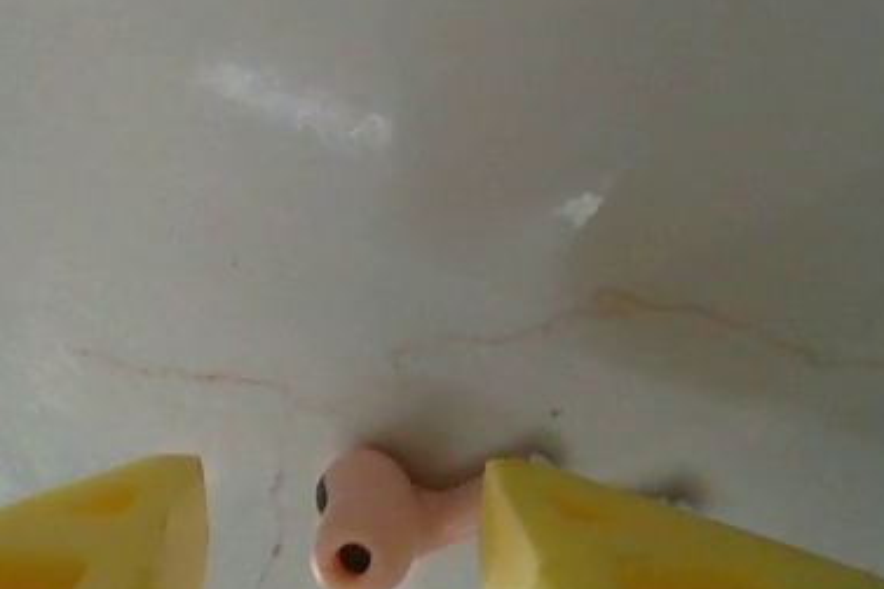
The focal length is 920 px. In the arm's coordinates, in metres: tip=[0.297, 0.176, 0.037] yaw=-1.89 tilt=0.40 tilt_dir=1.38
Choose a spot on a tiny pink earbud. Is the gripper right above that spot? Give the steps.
Tiny pink earbud: at (378, 519)
Going straight down, the gripper lands at: (420, 354)
Error right in the image ~ 0.000 m
Error up in the image ~ -0.016 m
Image right, in the arm's axes = (cos(yaw), sin(yaw)) = (cos(-1.89), sin(-1.89)) = (-0.314, -0.949)
Image up, in the arm's axes = (-sin(yaw), cos(yaw)) = (0.949, -0.314)
Move = error right * image right + error up * image up = 0.000 * (-0.314, -0.949) + (-0.016) * (0.949, -0.314) = (-0.015, 0.005) m
Goal = tip + move = (0.297, 0.176) + (-0.015, 0.005) = (0.282, 0.181) m
Distance to move = sqrt((-0.015)**2 + 0.005**2) = 0.016 m
Lined up (within 0.02 m)? 0.016 < 0.02, so yes
